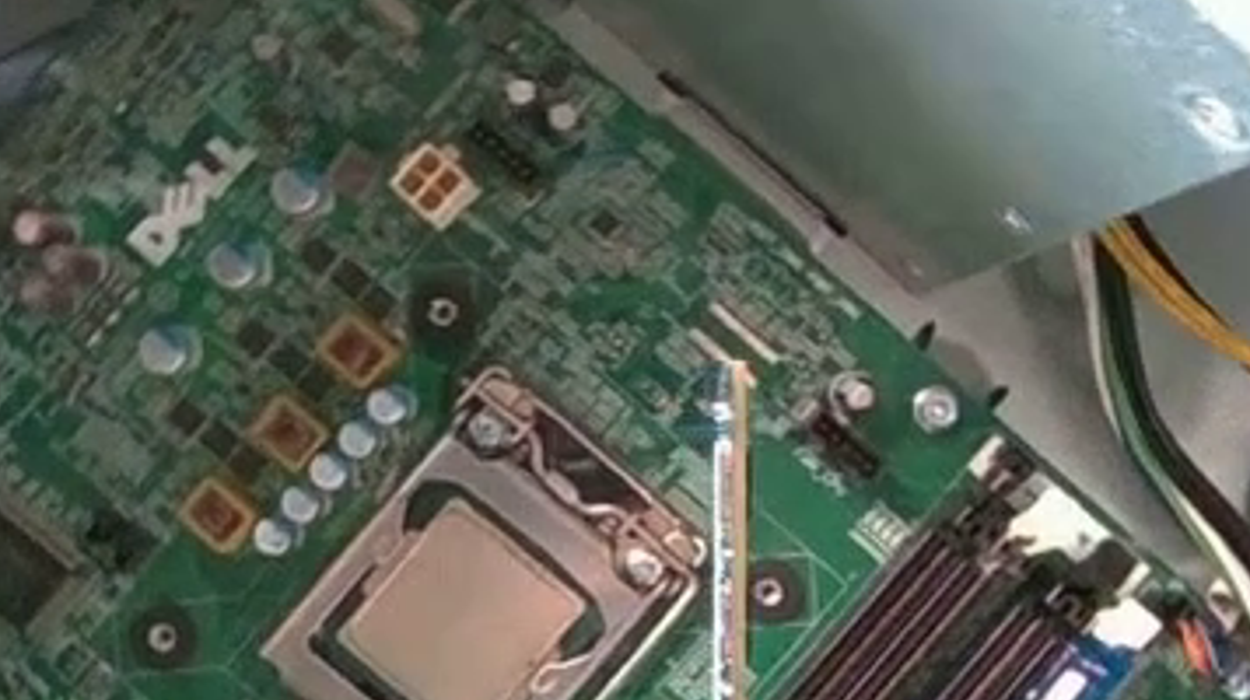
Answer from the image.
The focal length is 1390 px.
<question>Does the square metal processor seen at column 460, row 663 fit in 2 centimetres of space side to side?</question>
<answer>No.</answer>
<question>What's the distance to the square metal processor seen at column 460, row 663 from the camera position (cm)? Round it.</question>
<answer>24</answer>
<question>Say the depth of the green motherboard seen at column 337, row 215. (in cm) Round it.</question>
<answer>24</answer>
